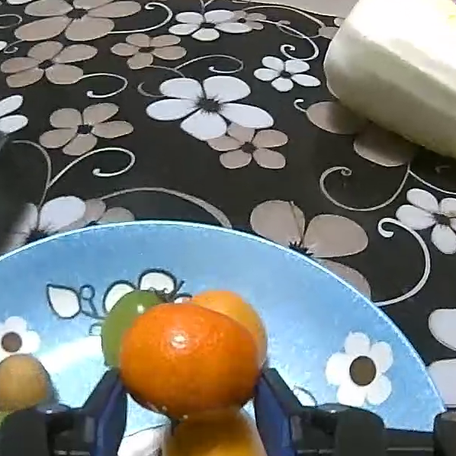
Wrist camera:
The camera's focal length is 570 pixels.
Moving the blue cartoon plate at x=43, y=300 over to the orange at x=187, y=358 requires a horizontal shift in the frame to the right.
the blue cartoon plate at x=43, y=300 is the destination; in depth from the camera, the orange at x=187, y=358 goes farther
